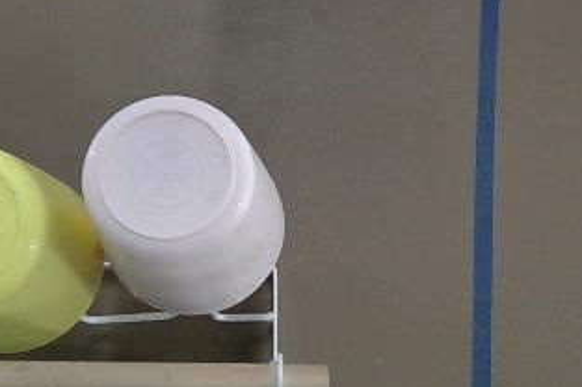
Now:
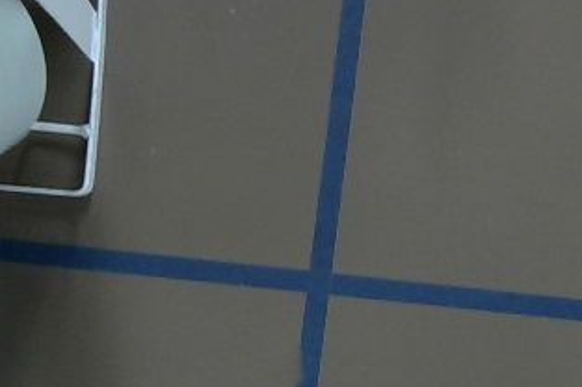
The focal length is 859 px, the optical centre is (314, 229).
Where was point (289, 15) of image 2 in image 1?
[428, 361]
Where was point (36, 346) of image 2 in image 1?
out of view
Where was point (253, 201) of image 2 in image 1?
out of view
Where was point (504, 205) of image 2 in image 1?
out of view
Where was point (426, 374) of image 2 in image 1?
out of view
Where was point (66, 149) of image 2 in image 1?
out of view
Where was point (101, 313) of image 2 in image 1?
out of view
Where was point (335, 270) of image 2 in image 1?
out of view
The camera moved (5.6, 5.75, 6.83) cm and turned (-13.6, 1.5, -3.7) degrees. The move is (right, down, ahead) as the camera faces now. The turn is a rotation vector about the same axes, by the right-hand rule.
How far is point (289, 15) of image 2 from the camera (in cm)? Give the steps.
Match in image 1: (428, 361)
Lens distortion: small
With the camera's turn undone = (428, 361) rotated by (13.6, -1.5, 3.7) degrees = (402, 162)
Parallax in y = 162 − 15 = 147 px
Pixels from centre = 162 − 229 = -67 px
Depth = (focal length × move down − pixels from centre × move ahead) ÷ parallax = (859 × 5.75 − (-67) × 6.83) ÷ 147 = (4939.25 − (-457.61)) ÷ 147 = 5396.86 ÷ 147 = 36.7 cm
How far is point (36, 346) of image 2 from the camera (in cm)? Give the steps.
Match in image 1: out of view, so can't triangulate
Depth ≈ 36.3 cm
